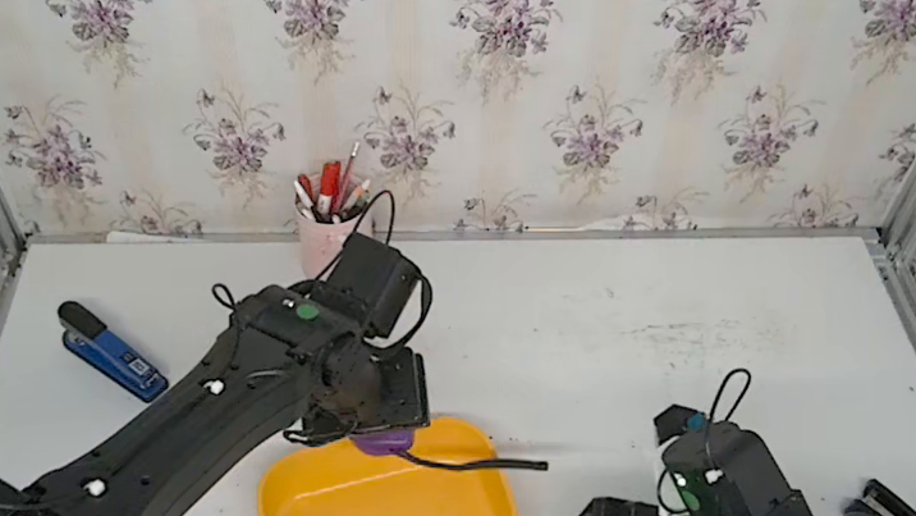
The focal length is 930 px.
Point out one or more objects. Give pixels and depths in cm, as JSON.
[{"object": "red pens in cup", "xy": [334, 199], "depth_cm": 114.0}, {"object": "blue black stapler", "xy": [86, 336], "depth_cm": 106.8}]
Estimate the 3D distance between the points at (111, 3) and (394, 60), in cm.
31.6
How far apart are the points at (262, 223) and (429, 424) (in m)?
0.541
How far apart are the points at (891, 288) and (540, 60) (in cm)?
55.0
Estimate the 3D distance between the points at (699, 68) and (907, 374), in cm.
44.0
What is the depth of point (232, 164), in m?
1.190
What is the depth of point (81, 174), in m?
1.192
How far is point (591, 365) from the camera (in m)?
1.112
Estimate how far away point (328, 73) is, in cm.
108.9
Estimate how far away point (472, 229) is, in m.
1.265
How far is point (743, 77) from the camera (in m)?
1.106
